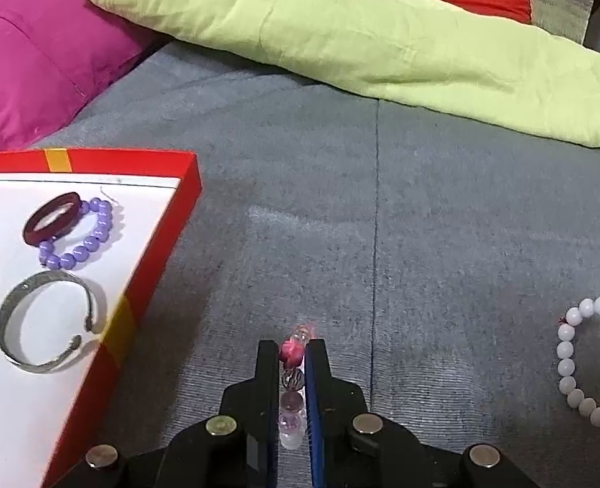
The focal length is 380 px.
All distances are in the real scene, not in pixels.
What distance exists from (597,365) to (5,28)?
620 millimetres

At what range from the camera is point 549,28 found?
28.22 inches

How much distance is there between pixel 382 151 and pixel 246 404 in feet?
0.857

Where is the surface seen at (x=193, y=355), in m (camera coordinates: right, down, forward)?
(-0.050, 0.052, 0.170)

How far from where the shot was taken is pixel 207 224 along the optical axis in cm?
23.6

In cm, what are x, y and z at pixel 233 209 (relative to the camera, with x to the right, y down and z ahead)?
(-4.4, -2.3, 24.8)

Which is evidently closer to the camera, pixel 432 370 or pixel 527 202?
pixel 432 370

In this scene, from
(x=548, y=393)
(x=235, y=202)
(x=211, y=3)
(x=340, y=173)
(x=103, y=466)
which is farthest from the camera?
(x=211, y=3)

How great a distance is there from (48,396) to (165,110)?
0.282 meters

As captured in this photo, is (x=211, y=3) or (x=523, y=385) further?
(x=211, y=3)

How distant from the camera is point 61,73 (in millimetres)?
335

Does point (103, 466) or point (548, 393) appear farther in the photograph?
point (548, 393)

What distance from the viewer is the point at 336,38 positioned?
1.152 ft

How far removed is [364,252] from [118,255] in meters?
0.147

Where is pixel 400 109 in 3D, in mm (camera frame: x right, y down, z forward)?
(106, -141, 374)

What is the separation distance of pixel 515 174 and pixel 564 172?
7.8cm

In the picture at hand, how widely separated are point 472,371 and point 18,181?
14.38 inches

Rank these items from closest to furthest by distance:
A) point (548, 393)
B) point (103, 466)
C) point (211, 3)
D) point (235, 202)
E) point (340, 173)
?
point (103, 466) < point (548, 393) < point (235, 202) < point (340, 173) < point (211, 3)

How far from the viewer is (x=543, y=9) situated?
2.258 feet

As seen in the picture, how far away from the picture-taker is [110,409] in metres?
0.146

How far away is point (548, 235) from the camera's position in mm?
242

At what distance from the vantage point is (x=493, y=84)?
37.0 centimetres

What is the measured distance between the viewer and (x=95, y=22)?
35.9cm
